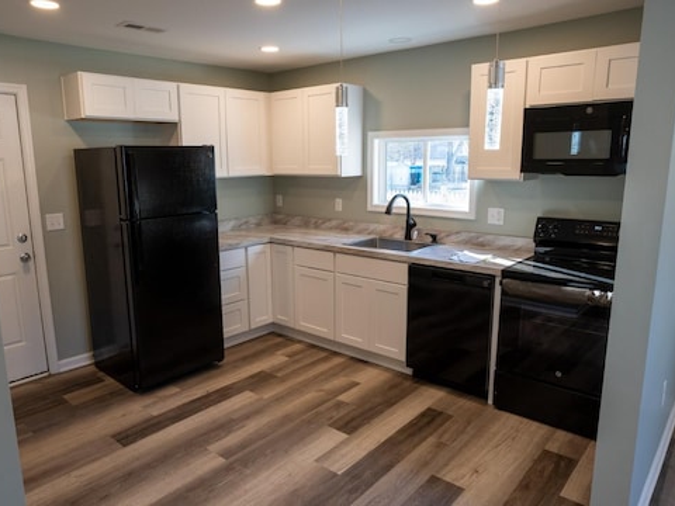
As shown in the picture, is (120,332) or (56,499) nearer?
(56,499)

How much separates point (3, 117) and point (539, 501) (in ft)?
12.9

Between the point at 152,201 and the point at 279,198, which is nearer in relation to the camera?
the point at 152,201

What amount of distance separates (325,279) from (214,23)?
1996 millimetres

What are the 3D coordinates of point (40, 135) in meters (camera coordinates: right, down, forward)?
(-2.11, -0.83, 3.46)

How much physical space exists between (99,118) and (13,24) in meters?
0.75

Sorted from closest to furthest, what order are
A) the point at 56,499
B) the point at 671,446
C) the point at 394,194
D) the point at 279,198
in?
the point at 56,499 < the point at 671,446 < the point at 394,194 < the point at 279,198

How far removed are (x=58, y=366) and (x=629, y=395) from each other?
3.70m

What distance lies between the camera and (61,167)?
11.8 ft

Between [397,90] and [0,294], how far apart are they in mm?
3365

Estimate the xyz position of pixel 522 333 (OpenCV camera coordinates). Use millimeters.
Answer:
(1095, 480, 3008)

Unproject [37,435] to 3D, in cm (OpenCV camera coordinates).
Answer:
(-177, 107, 287)

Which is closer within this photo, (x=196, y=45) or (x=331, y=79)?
(x=196, y=45)

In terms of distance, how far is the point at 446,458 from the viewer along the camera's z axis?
2.67m

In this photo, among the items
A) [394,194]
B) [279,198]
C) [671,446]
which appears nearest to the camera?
[671,446]

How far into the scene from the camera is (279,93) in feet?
14.8

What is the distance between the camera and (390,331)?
12.0 feet

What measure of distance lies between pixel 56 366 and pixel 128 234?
1.34m

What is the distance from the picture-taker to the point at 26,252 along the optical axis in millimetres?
3507

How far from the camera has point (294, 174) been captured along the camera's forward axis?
467 cm

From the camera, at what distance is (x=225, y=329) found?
411 cm

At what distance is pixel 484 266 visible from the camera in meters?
3.13

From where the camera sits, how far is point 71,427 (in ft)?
9.68
